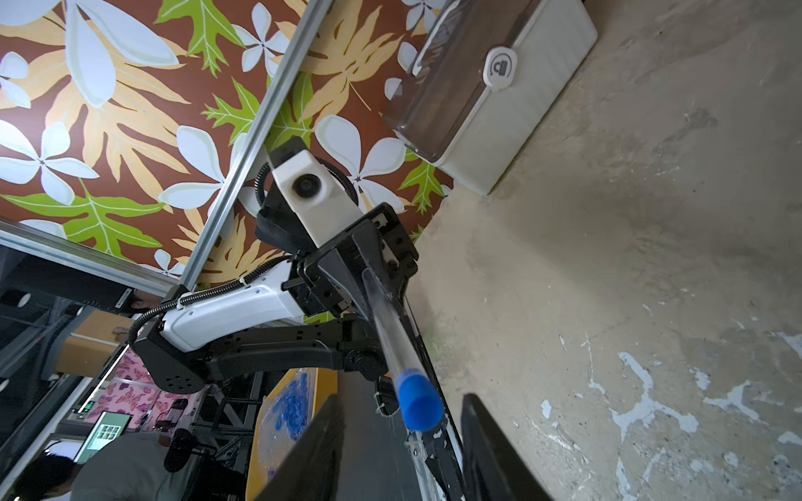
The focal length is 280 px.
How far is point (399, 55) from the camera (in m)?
0.563
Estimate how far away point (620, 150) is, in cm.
36.7
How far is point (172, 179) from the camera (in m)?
0.560
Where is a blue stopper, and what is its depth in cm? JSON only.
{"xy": [417, 403], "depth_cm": 8.8}
